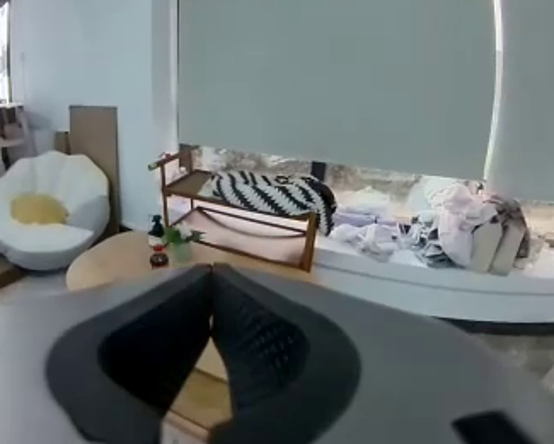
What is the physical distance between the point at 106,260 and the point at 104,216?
69.7 cm

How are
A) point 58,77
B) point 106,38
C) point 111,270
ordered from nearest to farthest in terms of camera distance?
point 111,270
point 106,38
point 58,77

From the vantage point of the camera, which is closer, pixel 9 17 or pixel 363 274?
pixel 363 274

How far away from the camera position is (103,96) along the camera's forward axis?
4.388ft

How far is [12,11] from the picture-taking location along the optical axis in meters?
1.238

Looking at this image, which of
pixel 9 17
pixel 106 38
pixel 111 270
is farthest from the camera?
pixel 9 17

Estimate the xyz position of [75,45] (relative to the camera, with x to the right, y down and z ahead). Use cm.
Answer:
(-146.0, -123.4, 121.5)

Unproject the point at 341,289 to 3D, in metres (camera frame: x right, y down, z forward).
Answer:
(0.339, 0.355, 1.421)

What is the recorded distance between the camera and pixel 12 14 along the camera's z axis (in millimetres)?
1257

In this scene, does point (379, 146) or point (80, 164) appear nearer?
point (379, 146)

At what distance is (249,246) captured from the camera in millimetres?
1192

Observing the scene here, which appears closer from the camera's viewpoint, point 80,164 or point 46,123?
point 80,164

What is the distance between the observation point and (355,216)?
1.422 m

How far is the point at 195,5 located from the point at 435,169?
1.582m

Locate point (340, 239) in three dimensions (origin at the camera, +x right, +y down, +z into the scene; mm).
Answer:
(320, 96, 1378)

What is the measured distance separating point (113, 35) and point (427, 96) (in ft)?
6.000

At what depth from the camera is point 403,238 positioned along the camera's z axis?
1372 mm

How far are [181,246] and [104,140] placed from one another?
1143mm

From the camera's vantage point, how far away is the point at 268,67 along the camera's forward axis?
3.859 ft

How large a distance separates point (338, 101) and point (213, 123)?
0.719 meters

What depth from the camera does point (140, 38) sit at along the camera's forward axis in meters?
1.079

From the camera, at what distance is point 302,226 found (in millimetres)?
1398

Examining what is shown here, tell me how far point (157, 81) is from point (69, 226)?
3.594 feet
